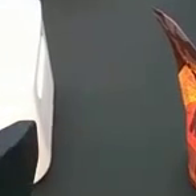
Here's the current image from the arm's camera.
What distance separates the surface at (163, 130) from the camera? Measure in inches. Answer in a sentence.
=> The z-distance from the camera to the surface at (163, 130) is 12.8 inches.
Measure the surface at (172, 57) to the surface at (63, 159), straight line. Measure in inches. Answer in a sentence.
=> The segment joining the surface at (172, 57) and the surface at (63, 159) has a length of 5.4 inches.
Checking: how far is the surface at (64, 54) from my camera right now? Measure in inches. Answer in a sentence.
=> The estimated depth of the surface at (64, 54) from the camera is 16.2 inches.
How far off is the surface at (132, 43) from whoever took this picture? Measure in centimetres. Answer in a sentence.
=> The surface at (132, 43) is at a depth of 40.6 centimetres.
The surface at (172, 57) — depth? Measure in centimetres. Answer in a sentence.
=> Relative to the camera, the surface at (172, 57) sits at a depth of 38.3 centimetres.
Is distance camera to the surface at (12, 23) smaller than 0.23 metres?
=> No.
